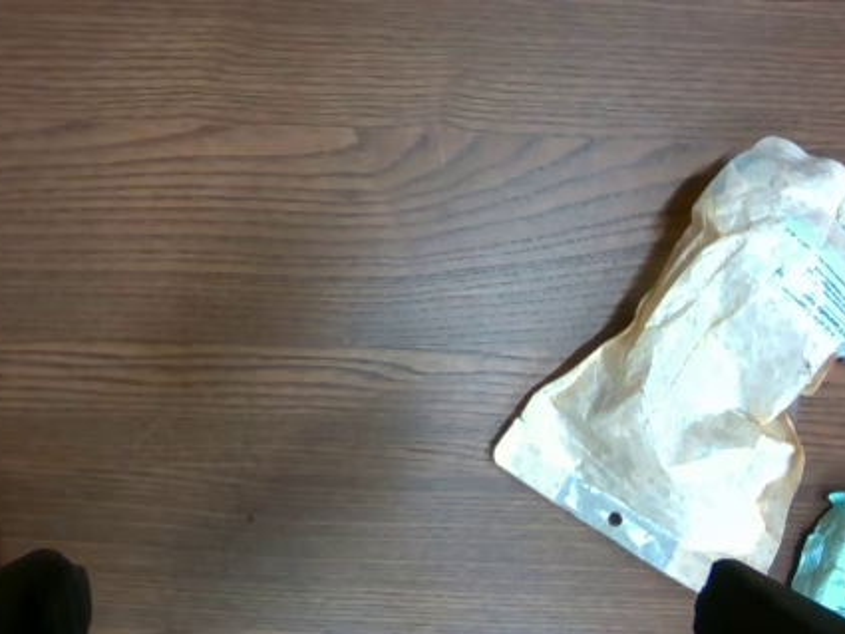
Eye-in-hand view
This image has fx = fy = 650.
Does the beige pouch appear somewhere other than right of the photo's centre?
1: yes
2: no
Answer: 2: no
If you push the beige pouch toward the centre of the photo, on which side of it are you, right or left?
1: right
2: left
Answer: 1: right
